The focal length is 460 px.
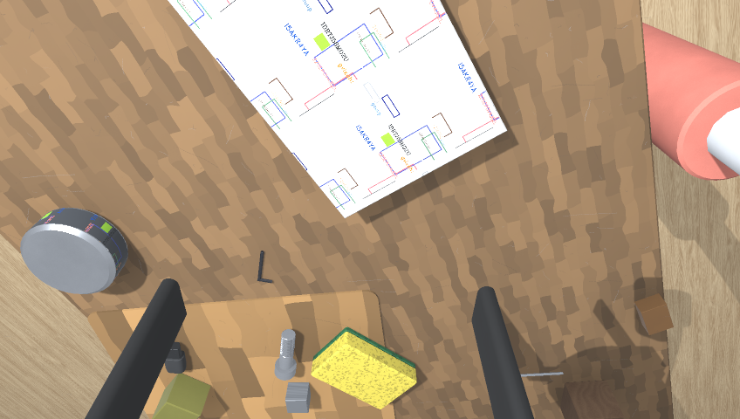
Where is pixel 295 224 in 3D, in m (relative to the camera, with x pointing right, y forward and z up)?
(-0.073, 0.449, -0.015)

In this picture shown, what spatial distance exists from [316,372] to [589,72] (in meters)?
0.408

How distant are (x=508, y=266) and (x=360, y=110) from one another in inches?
9.36

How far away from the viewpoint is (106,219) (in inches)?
17.60

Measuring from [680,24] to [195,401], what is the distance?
3.703ft

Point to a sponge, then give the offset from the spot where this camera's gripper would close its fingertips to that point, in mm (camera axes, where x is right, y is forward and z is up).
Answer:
(363,368), offset (4, 389, -153)

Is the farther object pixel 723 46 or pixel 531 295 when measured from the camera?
pixel 723 46

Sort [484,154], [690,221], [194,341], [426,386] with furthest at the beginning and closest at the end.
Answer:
1. [690,221]
2. [426,386]
3. [194,341]
4. [484,154]

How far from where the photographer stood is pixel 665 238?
1262 millimetres

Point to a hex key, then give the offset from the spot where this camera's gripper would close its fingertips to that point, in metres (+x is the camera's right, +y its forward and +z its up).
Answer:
(260,269), offset (-0.101, 0.345, -0.035)

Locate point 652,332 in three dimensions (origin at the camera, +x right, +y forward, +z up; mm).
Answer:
(308, 504, -134)

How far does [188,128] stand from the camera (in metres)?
0.395

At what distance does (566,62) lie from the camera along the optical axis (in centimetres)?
36.3

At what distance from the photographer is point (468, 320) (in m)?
0.520

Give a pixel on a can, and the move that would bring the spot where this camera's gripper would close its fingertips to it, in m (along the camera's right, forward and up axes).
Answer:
(74, 250), offset (-0.259, 0.293, -0.012)

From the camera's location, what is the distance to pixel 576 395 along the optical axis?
561mm

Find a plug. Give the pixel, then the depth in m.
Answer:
[175,360], 0.533 m

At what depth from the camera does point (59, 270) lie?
0.437 meters

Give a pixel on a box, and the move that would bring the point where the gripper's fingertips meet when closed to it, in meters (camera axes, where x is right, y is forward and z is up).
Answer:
[352,86], offset (-0.001, 0.208, 0.117)

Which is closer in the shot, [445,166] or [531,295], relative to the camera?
[445,166]

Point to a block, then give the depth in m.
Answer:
[298,397], 0.558 m

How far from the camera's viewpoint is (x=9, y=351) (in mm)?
1529

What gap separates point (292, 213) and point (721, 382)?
1830 mm
